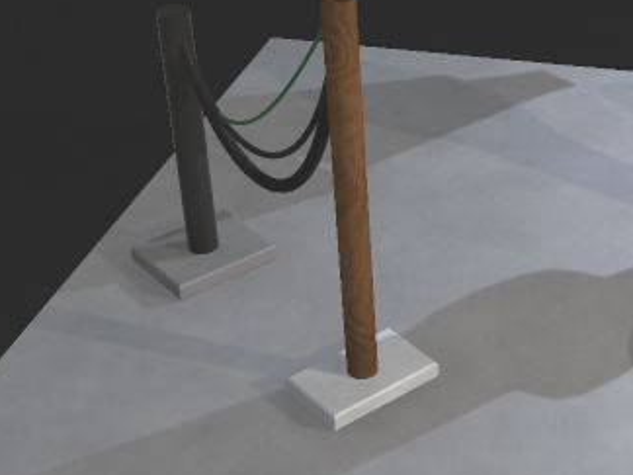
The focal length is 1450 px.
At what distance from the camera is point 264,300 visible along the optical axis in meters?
1.253

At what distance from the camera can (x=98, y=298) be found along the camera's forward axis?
50.18 inches

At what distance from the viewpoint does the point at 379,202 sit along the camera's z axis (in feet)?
4.509

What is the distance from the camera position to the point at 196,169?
1247 mm

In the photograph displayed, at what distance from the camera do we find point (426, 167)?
142.4 centimetres

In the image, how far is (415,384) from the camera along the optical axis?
113.2cm

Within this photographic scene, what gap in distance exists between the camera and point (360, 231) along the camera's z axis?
105.6cm
